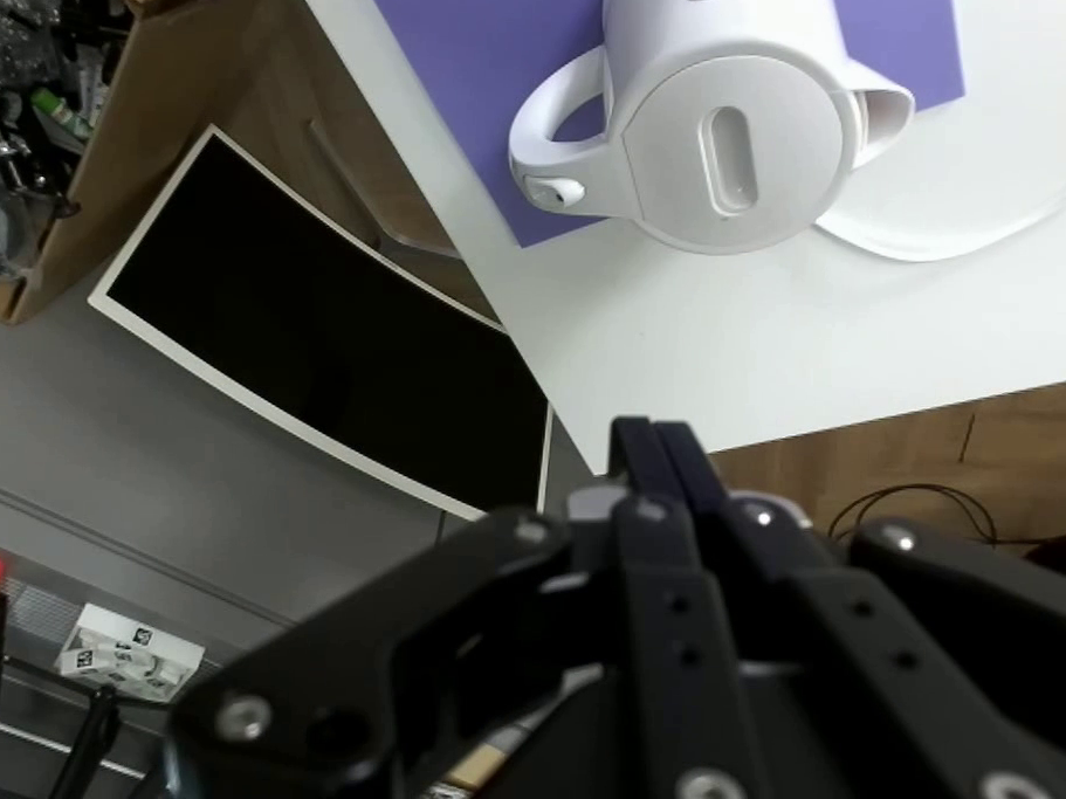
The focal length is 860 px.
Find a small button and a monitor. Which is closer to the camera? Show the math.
Small button: at (557, 194), depth ≈ 44.3 cm
Monitor: at (321, 321), depth ≈ 130.5 cm
Comparison: 44.3 < 130.5
Closer to the camera: small button
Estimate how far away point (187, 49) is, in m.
0.999
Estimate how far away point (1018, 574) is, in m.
0.113
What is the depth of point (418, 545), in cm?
137.8
